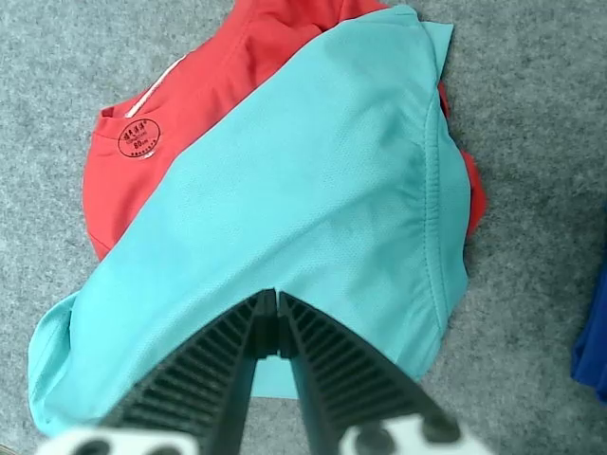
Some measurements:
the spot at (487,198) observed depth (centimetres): 26
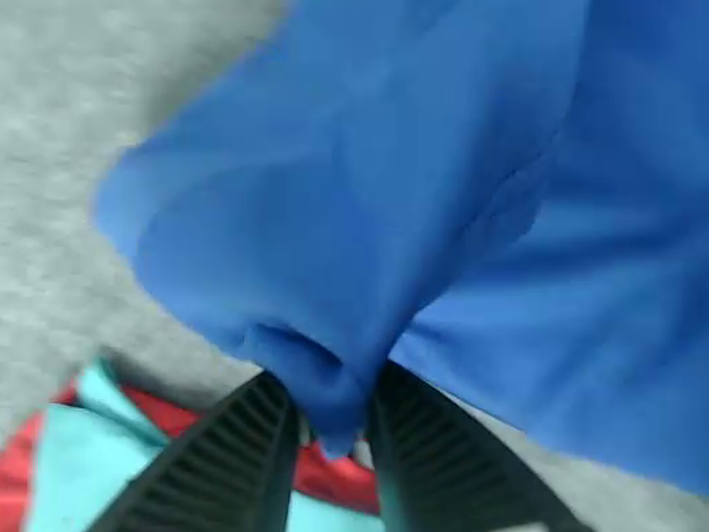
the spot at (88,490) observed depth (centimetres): 24
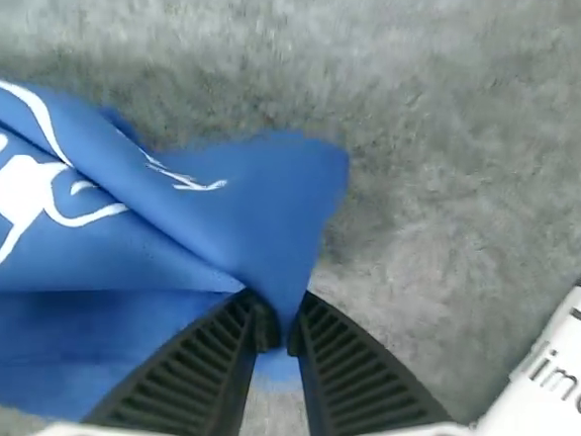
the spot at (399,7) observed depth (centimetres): 19
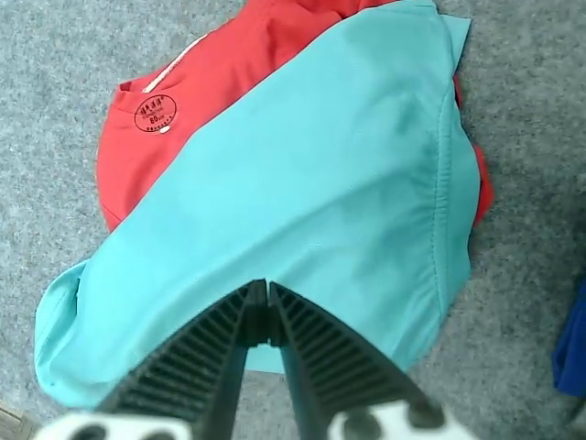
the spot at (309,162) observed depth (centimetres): 22
